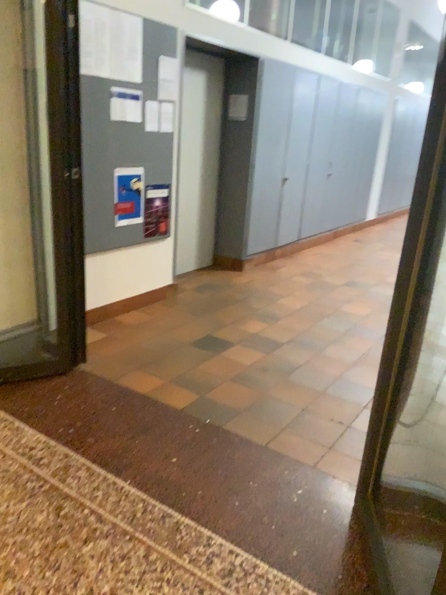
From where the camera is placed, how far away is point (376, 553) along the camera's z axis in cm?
167

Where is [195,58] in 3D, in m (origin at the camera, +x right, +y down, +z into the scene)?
(-0.25, -2.16, 4.57)

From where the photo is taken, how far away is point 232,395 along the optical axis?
2844mm

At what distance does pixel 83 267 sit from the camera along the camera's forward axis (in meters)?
3.56

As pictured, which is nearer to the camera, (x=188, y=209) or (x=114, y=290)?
(x=114, y=290)

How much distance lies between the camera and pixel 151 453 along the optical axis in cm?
228

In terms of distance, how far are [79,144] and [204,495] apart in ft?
6.73

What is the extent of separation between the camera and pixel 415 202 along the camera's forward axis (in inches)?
63.3

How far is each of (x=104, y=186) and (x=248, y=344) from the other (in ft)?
5.01

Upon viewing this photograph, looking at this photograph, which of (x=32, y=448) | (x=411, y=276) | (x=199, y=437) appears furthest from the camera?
(x=199, y=437)

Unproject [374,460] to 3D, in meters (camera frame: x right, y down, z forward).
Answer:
(0.59, 0.66, 1.92)

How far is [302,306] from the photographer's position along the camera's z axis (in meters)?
4.36

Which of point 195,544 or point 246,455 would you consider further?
point 246,455

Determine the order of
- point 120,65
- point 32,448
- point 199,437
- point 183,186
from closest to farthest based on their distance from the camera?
point 32,448 → point 199,437 → point 120,65 → point 183,186

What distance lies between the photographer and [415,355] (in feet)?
6.01

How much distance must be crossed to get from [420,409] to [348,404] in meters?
0.40

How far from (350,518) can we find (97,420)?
129cm

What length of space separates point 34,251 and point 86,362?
0.75 meters

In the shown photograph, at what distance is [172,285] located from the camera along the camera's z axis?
466 cm

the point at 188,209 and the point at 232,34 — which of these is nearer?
the point at 232,34

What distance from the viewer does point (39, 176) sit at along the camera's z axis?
8.94ft

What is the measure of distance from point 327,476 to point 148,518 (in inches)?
31.8

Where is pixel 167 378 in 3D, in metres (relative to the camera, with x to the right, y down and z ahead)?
(-0.33, 0.53, 2.98)
